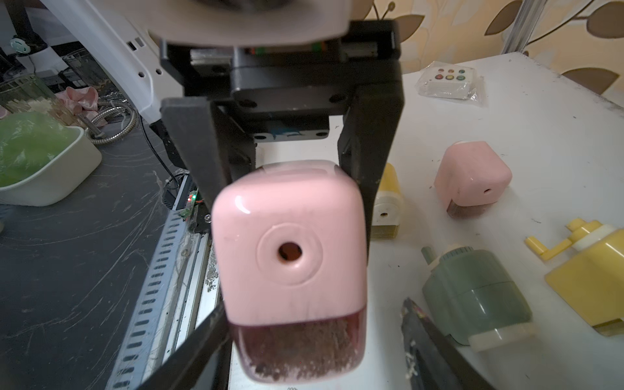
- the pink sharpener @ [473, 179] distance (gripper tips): 25.3cm
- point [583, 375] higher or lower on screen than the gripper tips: lower
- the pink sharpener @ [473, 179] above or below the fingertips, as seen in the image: above
